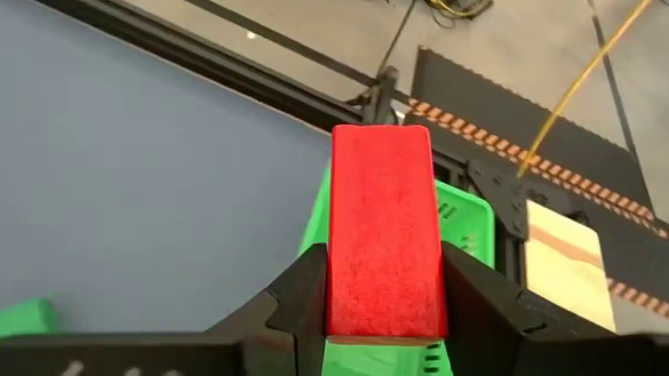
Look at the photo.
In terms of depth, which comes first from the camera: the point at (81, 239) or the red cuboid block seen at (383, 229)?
red cuboid block seen at (383, 229)
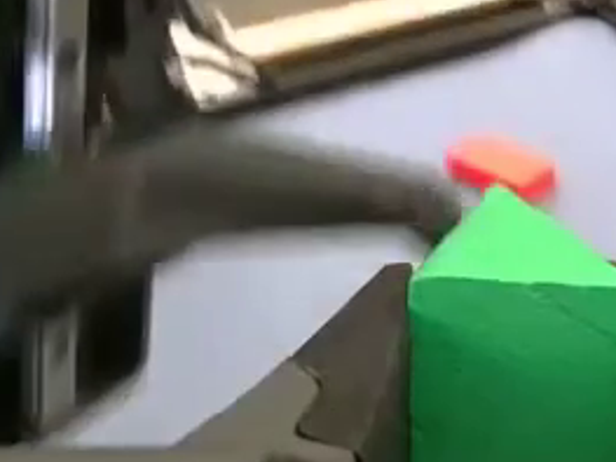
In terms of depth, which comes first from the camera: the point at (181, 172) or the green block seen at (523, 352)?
green block seen at (523, 352)
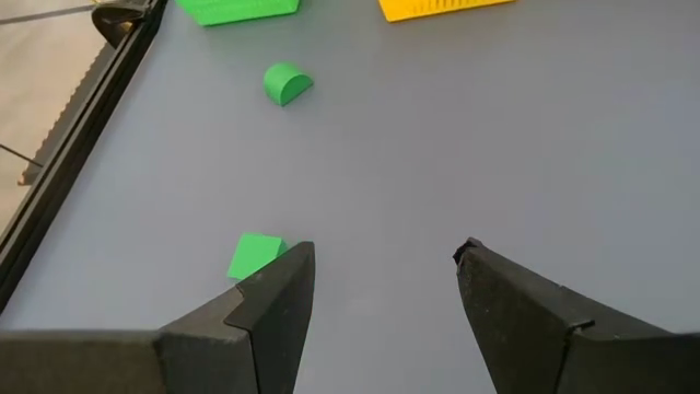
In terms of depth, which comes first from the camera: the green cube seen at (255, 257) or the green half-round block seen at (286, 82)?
green cube
